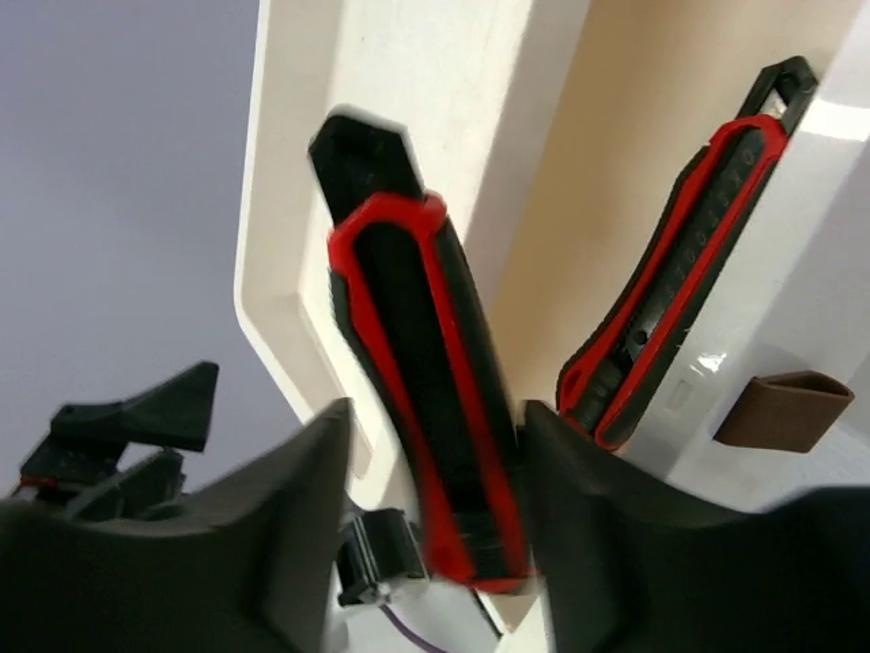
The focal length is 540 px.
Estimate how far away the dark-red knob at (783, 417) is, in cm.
14.7
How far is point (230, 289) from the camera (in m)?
0.624
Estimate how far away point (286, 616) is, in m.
0.078
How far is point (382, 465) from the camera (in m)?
0.238
